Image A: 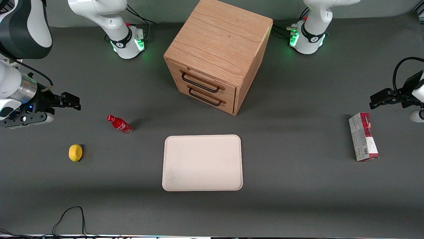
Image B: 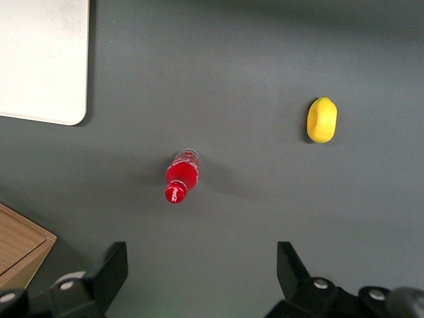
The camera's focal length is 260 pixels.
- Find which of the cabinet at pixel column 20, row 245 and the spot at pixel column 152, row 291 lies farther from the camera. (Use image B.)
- the spot at pixel column 152, row 291
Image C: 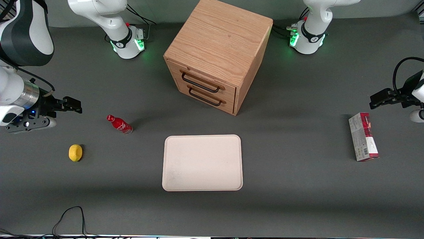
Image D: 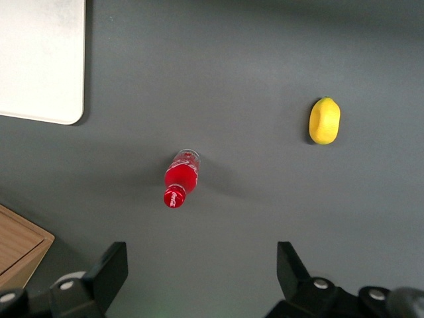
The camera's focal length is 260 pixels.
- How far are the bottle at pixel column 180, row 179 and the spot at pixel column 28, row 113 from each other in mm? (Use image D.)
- 355 mm
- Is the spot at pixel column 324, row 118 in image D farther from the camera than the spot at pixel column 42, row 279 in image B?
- no
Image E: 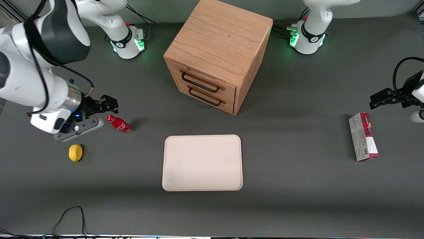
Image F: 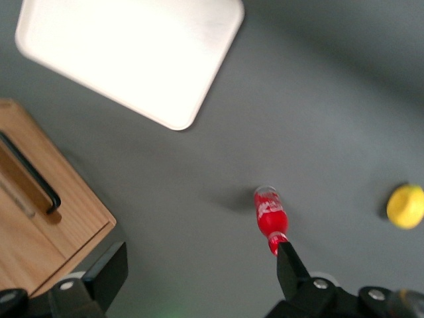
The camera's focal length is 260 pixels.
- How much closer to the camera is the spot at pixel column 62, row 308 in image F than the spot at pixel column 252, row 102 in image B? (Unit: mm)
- 416 mm
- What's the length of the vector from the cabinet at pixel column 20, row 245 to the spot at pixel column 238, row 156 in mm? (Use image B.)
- 462 mm
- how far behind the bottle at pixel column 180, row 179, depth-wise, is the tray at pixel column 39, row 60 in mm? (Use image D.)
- 94 mm
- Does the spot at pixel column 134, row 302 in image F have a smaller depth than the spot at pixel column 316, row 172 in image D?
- no
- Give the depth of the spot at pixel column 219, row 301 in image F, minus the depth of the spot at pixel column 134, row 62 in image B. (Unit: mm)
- 142 mm
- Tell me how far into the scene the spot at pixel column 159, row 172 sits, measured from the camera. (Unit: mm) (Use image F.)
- 551 mm
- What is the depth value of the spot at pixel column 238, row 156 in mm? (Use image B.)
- 526 mm
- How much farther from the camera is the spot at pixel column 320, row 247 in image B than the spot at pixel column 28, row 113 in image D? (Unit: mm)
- 87 mm
